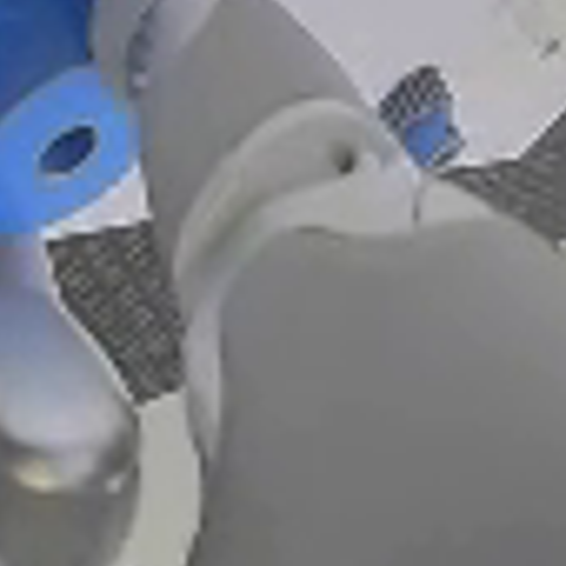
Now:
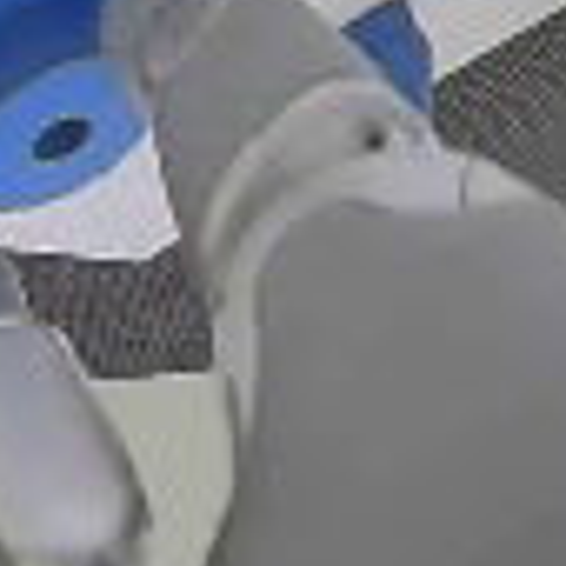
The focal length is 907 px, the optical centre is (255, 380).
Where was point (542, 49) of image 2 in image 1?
out of view
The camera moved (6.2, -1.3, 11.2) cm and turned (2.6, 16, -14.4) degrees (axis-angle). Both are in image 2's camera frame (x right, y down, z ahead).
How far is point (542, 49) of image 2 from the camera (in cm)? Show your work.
Match in image 1: out of view, so can't triangulate
Estimated depth ≈ 27.2 cm
